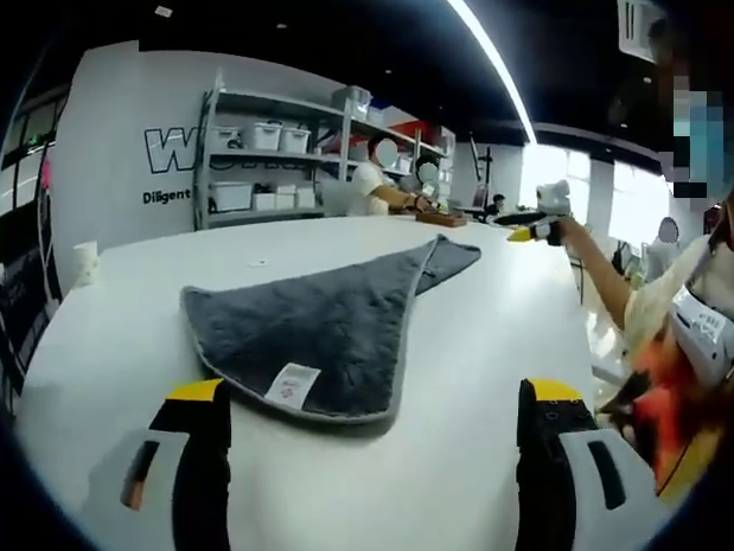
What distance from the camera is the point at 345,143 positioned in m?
2.48

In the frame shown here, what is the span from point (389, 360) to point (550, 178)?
6341mm

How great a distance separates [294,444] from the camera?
0.443ft

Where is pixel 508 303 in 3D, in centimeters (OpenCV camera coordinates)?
(23.9, 4.9, 37.7)

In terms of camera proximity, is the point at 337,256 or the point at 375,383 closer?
the point at 375,383

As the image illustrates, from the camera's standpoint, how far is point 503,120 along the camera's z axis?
3.93 meters

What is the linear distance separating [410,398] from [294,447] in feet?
0.33

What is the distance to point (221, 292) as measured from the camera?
0.32 metres

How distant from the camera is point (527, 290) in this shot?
441 millimetres

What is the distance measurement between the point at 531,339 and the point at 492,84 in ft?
13.81

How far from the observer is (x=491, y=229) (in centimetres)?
156.7

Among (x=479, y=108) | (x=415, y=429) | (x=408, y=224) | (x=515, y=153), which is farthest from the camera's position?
(x=515, y=153)

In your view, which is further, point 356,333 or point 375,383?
point 356,333

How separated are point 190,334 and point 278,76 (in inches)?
129.27

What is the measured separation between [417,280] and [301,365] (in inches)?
10.71

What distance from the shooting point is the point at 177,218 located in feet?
6.41

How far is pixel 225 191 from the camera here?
1.95 m

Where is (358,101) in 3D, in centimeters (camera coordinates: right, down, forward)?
(-11.1, -211.6, 252.5)

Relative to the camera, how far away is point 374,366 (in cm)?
21.4

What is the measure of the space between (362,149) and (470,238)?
8.586ft

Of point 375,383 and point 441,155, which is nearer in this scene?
point 375,383

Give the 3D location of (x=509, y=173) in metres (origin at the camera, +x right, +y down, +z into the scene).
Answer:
(3.415, -2.451, 4.988)

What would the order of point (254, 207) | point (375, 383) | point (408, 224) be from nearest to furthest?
point (375, 383)
point (408, 224)
point (254, 207)
